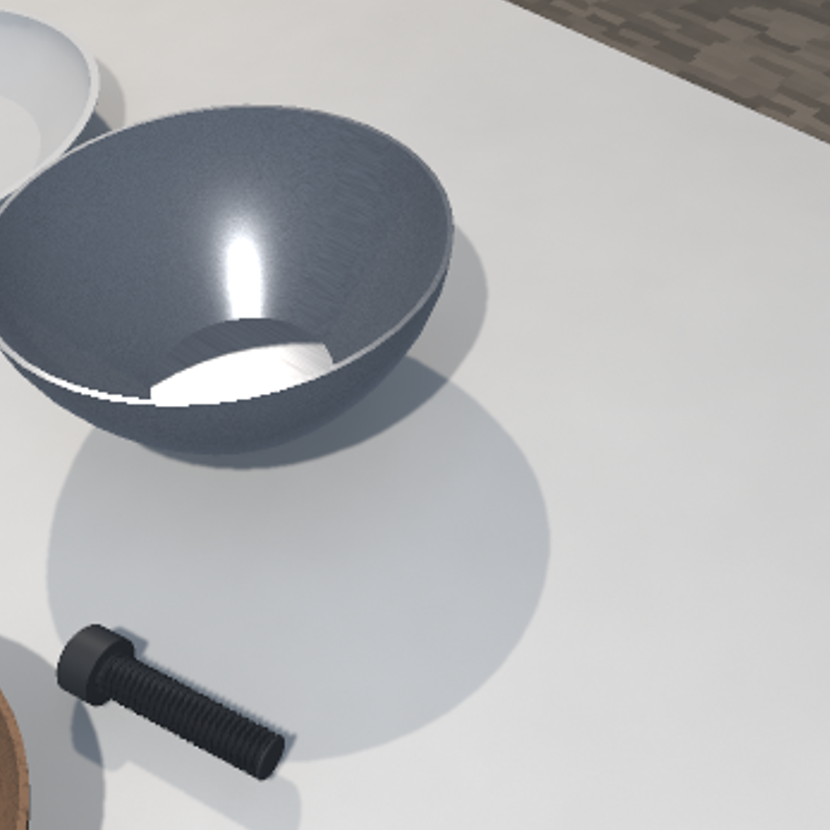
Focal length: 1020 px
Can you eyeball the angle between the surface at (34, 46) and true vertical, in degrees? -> 46
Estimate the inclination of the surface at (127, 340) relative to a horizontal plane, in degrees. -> 46
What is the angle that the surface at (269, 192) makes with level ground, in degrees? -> 59
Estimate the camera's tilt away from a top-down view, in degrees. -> 44
